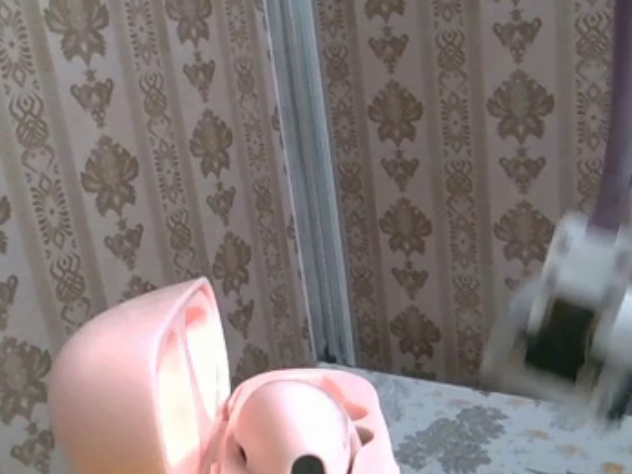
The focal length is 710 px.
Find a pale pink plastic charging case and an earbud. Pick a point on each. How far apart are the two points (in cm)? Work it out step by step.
Pale pink plastic charging case: pixel (144, 405), depth ≈ 6.6 cm
Earbud: pixel (296, 438), depth ≈ 6.9 cm
Gap across the image ≈ 1.5 cm
Depth gap = 6.9 − 6.6 = 0.3 cm
Straight-line distance = √(gap across the image² + depth gap²) = √(1.5² + 0.3²) = 1.5 cm
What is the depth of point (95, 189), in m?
0.628
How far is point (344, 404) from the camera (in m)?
0.087
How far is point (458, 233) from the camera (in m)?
0.800
